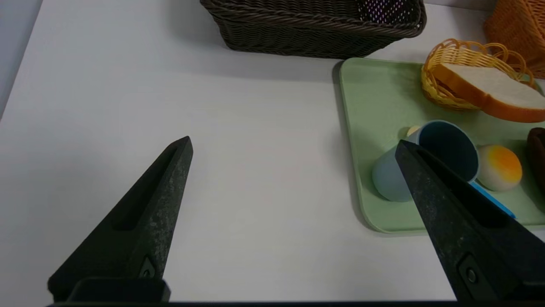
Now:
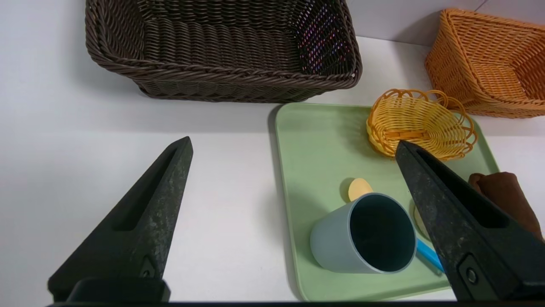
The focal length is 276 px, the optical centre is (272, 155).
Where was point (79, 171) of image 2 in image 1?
[178, 105]
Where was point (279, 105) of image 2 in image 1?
[342, 60]
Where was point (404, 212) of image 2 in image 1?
[470, 142]
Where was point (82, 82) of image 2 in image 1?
[175, 36]
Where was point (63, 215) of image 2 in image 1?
[168, 139]
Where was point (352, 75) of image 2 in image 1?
[417, 25]
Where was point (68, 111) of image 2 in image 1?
[166, 58]
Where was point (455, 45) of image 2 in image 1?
[521, 2]
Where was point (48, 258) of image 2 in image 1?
hidden
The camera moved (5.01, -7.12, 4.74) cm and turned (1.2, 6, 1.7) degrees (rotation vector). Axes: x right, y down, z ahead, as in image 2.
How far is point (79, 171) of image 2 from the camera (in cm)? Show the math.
Same point in image 1: (178, 105)
Lens distortion: small
With the camera's turn undone = (178, 105) rotated by (-1.2, -6, -1.7) degrees = (143, 112)
Disparity in x = 143 − 79 = 64 px
Pixels from centre = 143 − 272 = -129 px
Depth = (focal length × move right − pixels from centre × move ahead) ÷ disparity = (276 × 5.01 − (-129) × 4.74) ÷ 64 = (1382.76 − (-611.46)) ÷ 64 = 1994.22 ÷ 64 = 31.2 cm
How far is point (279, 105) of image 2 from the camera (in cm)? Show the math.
Same point in image 1: (342, 60)
Lens distortion: small
With the camera's turn undone = (342, 60) rotated by (-1.2, -6, -1.7) degrees = (309, 67)
Disparity in y = 67 − 105 = -38 px
Pixels from centre = 67 − 155 = -88 px
Depth = (focal length × move down − pixels from centre × move ahead) ÷ disparity = (276 × (-7.12) − (-88) × 4.74) ÷ (-38) = (-1965.12 − (-417.12)) ÷ (-38) = -1548 ÷ (-38) = 40.7 cm
